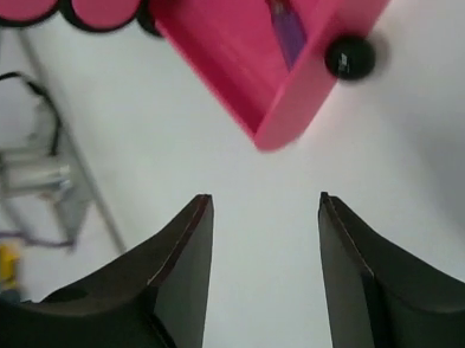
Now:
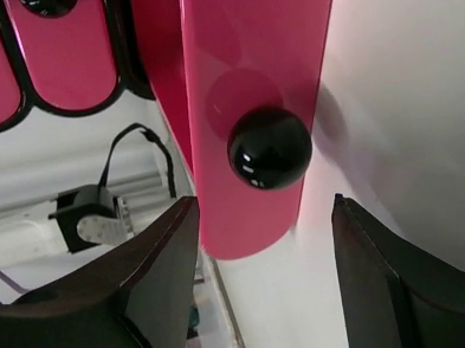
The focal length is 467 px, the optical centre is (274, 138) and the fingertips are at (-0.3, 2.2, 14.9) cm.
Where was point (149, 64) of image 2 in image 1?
[154, 5]
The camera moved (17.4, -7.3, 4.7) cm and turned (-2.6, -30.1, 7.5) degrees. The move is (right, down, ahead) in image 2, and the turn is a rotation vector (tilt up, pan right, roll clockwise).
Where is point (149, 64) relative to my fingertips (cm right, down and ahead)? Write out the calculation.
Match in image 1: (154, 5)
Lens distortion: small
With the camera's turn undone = (154, 5) rotated by (2.6, 30.1, -7.5) degrees = (386, -17)
Disparity in x = 386 - 149 = 237 px
Pixels from centre = 386 - 274 = 112 px
Depth = (focal length * move right - pixels from centre * move ahead) / disparity = (467 * 17.4 - 112 * 4.7) / 237 = (8125.8 - 526.4) / 237 = 7599.4 / 237 = 32.1 cm
Right of the camera = (x - centre x) * depth / focal length = (149 - 274) * 32.1 / 467 = -8.6 cm
Down from the camera = (y - centre y) * depth / focal length = (64 - 138) * 32.1 / 467 = -5.1 cm
From the fingertips = (right, down, depth) - fingertips = (-8.6, -5.1, 32.1) - (-0.3, 2.2, 14.9) = (-8.3, -7.3, 17.2) cm
Between the fingers? no
